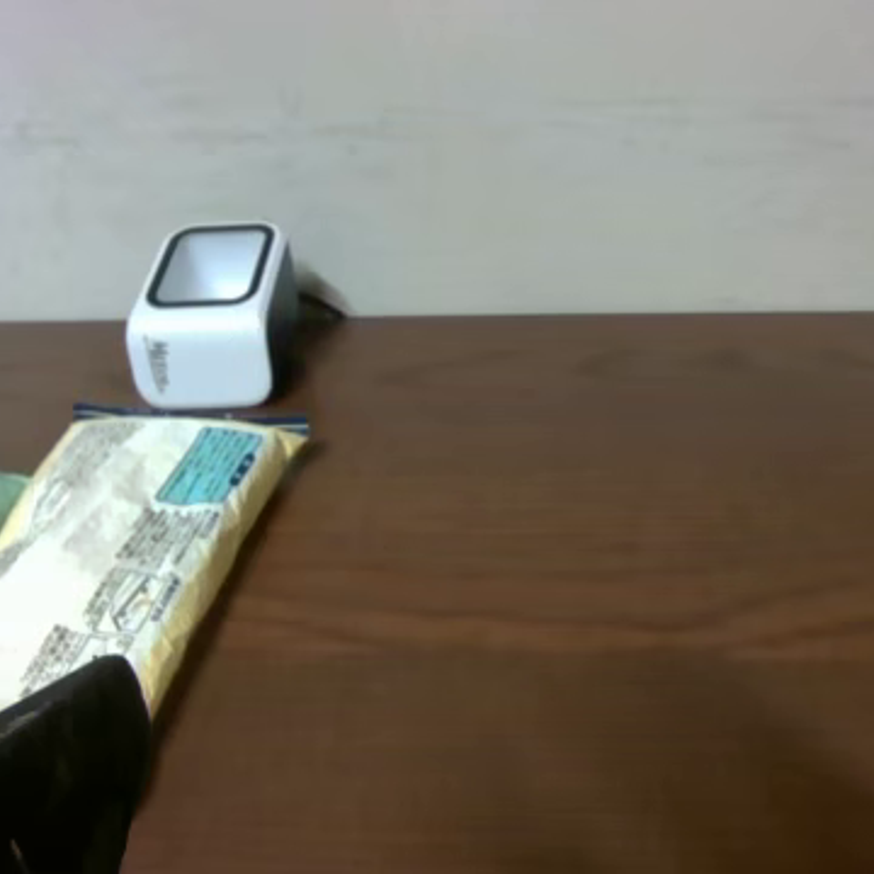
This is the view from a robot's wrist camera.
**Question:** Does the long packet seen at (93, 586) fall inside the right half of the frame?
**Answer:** no

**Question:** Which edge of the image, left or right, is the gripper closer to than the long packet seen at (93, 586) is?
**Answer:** right

